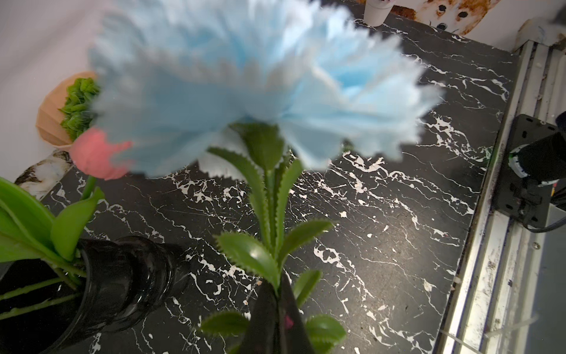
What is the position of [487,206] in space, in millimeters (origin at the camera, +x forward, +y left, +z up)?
(338, -360, -54)

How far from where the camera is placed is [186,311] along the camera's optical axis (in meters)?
0.313

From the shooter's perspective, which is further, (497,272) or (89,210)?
(497,272)

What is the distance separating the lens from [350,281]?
1.028 ft

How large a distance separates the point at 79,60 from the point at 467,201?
742 mm

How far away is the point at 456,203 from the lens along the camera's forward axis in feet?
1.125

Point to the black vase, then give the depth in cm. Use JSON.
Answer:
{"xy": [122, 276], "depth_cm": 20.6}

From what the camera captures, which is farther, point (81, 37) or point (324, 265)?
point (81, 37)

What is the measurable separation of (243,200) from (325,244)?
0.532 ft

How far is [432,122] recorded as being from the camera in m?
0.394

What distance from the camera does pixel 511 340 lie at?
0.277 meters

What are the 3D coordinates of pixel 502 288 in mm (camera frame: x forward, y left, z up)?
(300, -342, -164)

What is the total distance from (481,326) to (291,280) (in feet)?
0.917

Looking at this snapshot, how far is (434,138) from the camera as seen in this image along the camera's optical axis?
38.3cm

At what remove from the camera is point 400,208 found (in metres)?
0.345

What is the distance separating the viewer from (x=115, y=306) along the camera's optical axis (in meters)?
0.199

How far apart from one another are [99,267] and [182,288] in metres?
0.160

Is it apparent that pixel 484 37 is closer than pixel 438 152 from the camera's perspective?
No
